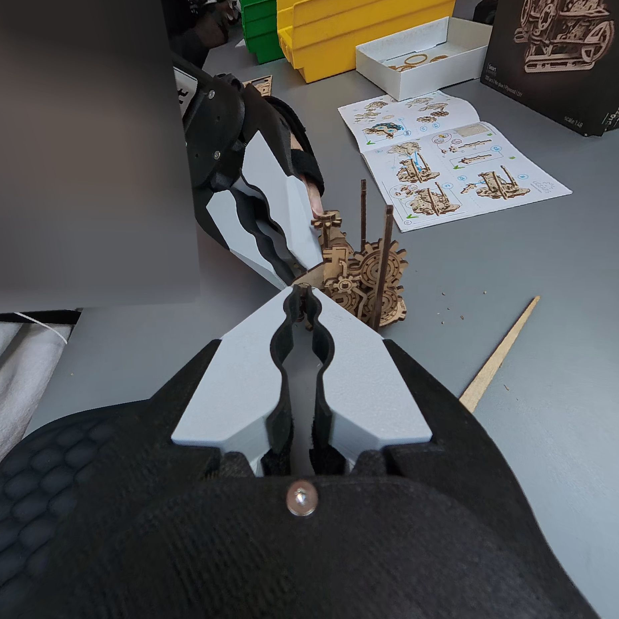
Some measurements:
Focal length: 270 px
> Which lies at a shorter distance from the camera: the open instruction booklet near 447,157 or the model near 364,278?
The model.
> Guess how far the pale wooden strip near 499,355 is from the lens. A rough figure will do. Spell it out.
Sixteen centimetres.
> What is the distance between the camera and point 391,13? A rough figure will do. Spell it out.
Forty-five centimetres.
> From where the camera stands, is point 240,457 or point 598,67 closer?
Point 240,457.
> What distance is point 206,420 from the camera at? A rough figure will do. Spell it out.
Seven centimetres.
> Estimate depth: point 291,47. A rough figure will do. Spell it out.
Forty-eight centimetres.
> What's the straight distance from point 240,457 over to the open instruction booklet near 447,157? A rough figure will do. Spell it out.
Thirty-four centimetres.
